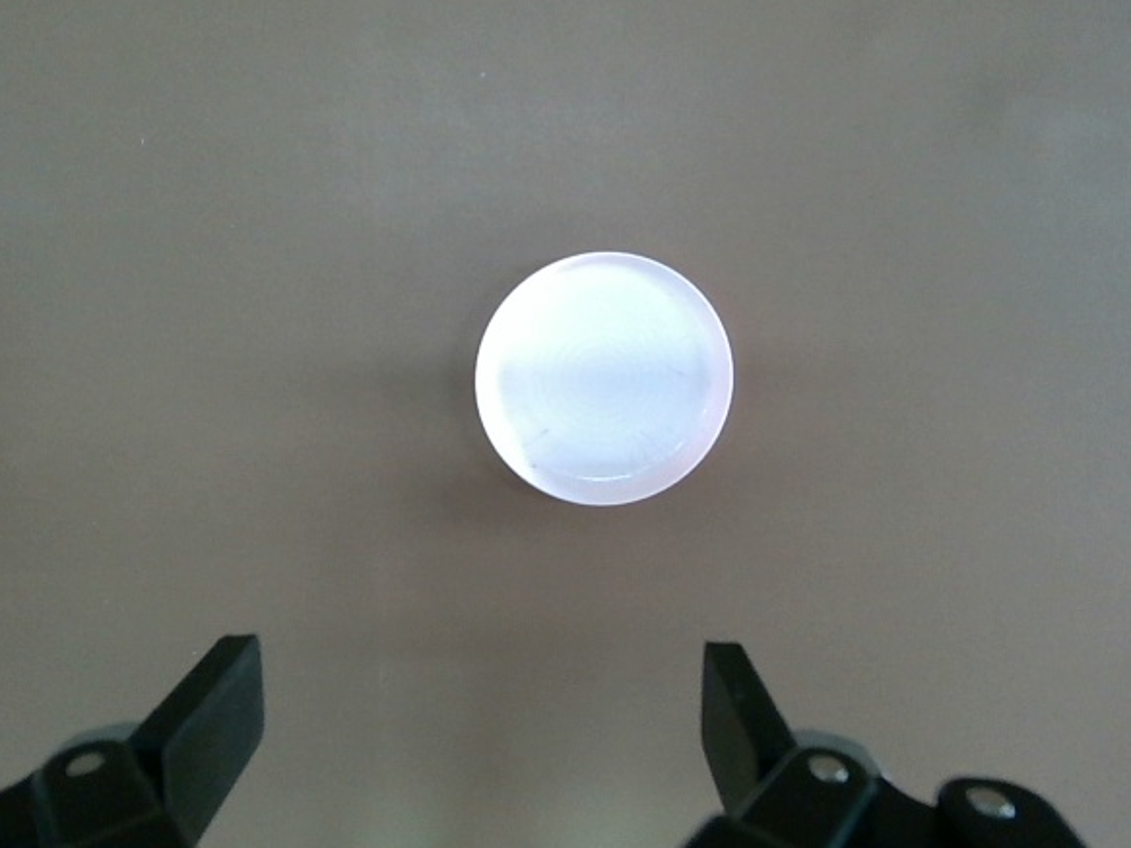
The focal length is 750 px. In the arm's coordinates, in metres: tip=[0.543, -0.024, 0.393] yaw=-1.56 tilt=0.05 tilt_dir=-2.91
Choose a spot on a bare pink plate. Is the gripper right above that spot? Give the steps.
Bare pink plate: pixel (606, 381)
Spot straight below the gripper: (512, 379)
Offset right in the picture ~ 0.069 m
Offset up in the picture ~ -0.003 m
Picture right, in the arm's axes = (cos(yaw), sin(yaw)) = (cos(-1.56), sin(-1.56)) = (0.011, -1.000)
Picture up, in the arm's axes = (-sin(yaw), cos(yaw)) = (1.000, 0.011)
Move = offset right * picture right + offset up * picture up = 0.069 * (0.011, -1.000) + (-0.003) * (1.000, 0.011) = (-0.002, -0.069) m
New position = tip + move = (0.543, -0.024) + (-0.002, -0.069) = (0.541, -0.093) m
Length of the move = sqrt((-0.002)**2 + (-0.069)**2) = 0.069 m
Lined up (within 0.02 m)? 0.069 >= 0.02, so no
